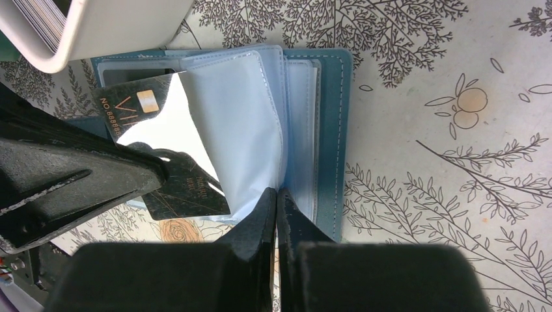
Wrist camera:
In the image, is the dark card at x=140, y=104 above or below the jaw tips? above
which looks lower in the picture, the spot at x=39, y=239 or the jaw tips the spot at x=39, y=239
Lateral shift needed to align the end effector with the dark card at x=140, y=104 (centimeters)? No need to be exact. 7 cm left
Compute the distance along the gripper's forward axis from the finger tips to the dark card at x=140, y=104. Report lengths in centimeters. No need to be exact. 3 cm
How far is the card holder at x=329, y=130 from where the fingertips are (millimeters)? 43 mm
